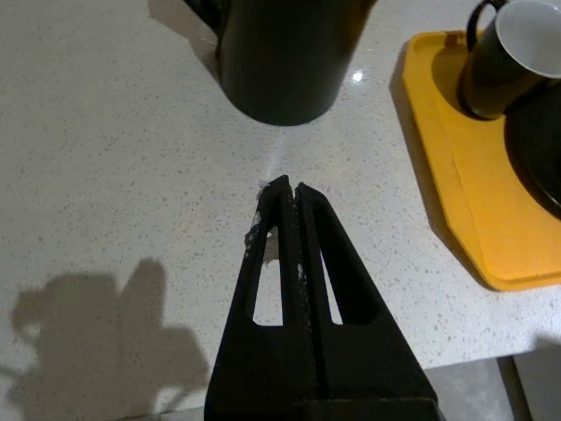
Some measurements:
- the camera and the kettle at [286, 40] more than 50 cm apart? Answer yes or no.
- No.
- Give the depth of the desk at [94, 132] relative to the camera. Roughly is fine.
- 41 cm.
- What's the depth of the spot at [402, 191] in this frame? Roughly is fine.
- 45 cm.
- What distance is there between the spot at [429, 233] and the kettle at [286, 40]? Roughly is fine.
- 24 cm.
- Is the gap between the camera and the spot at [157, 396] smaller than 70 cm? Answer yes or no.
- Yes.
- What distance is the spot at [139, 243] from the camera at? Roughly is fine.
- 39 cm.
